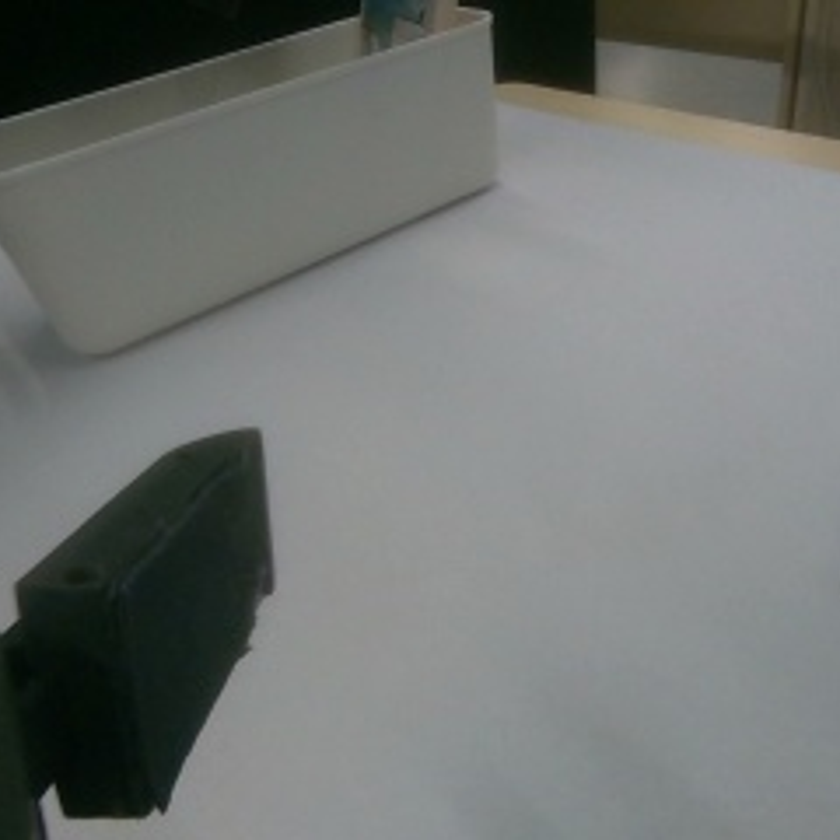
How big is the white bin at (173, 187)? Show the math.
Physical span ≈ 25.5 cm
Edge pixels: (6, 250), (490, 109)
Span in pixels = sqrt((490 - 6)^2 + (250 - 109)^2) = 504 px
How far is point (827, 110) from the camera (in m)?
1.755
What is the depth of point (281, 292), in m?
0.393
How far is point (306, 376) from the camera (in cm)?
33.3
